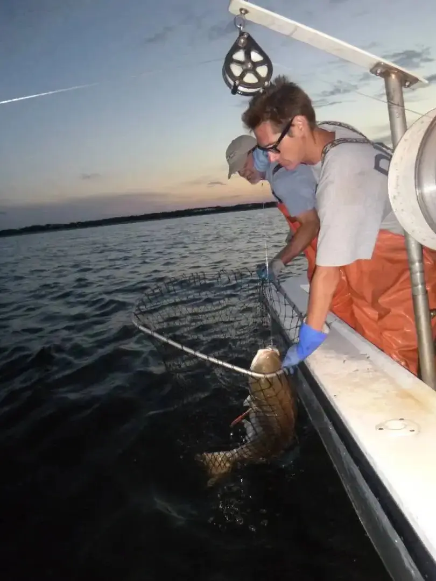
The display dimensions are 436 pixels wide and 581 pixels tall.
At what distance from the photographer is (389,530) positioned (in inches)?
78.5

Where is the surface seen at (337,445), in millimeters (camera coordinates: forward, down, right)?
(2730, 1041, 802)

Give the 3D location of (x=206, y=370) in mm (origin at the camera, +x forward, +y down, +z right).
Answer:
(5418, 1066, -154)

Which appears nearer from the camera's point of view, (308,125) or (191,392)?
(308,125)

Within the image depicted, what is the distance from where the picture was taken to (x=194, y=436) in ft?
13.7

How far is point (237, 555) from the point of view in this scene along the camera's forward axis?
2.89m

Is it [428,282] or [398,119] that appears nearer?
[398,119]

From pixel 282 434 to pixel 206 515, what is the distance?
94 cm

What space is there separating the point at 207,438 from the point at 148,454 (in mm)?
599

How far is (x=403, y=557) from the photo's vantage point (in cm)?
188

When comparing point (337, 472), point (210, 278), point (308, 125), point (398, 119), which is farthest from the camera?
point (210, 278)

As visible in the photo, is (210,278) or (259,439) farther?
(210,278)

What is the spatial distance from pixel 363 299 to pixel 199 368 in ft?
9.35

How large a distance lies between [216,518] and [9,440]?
252cm

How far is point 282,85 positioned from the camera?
2578mm

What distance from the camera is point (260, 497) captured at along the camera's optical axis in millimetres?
3352

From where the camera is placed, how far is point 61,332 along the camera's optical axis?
7832 mm

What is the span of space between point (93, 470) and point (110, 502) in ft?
1.60

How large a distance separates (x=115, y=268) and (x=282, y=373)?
40.1ft

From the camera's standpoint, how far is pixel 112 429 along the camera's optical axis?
4.45m

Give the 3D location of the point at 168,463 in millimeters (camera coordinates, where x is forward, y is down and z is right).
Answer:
(3848, 1640, -467)

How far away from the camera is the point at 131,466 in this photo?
385cm

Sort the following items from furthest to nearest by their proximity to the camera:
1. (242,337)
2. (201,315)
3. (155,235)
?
(155,235)
(201,315)
(242,337)
